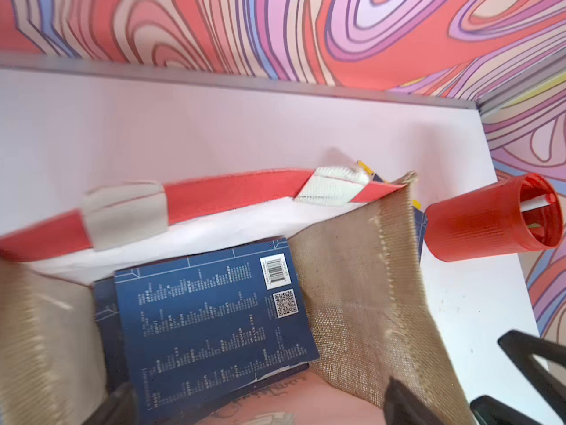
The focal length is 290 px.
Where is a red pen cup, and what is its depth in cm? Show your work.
Location: (478, 224)
Opposite edges: (488, 185), (496, 255)
Size in the image = sqrt((496 - 488)^2 + (255 - 185)^2) = 70 px
Actual size: about 10.3 cm
Distance = focal length * actual size / size in the image = 290 * 10.3 / 70 = 42.7 cm
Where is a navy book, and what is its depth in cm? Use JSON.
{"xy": [203, 319], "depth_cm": 29.3}
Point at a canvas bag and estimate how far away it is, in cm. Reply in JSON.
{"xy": [343, 217], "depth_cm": 26.2}
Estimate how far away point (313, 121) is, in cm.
49.4
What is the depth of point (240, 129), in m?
0.440
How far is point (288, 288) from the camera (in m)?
0.327
